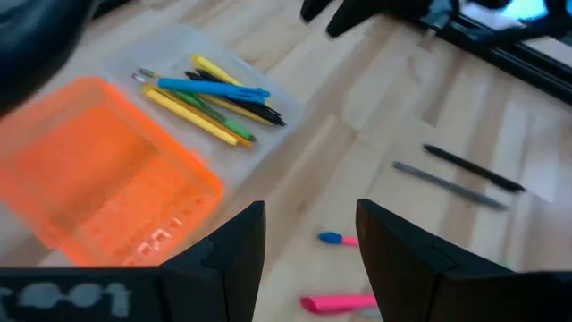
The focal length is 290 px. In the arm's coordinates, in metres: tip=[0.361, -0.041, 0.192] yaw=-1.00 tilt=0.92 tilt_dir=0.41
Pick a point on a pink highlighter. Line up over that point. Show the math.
Pink highlighter: pixel (331, 304)
Where the gripper would land: (256, 291)
Gap right in the picture ≈ 0.071 m
Gap up in the picture ≈ -0.011 m
Picture right, in the arm's axes = (cos(yaw), sin(yaw)) = (cos(-1.00), sin(-1.00)) = (0.540, -0.841)
Picture up, in the arm's axes = (-sin(yaw), cos(yaw)) = (0.841, 0.540)
Move = gap right × picture right + gap up × picture up = 0.071 × (0.540, -0.841) + (-0.011) × (0.841, 0.540) = (0.029, -0.066) m
Goal = tip + move = (0.361, -0.041) + (0.029, -0.066) = (0.390, -0.107) m
Distance to move = √(0.029² + (-0.066)²) = 0.072 m
Lined up before moving (within 0.02 m)? 0.072 ≥ 0.02, so no
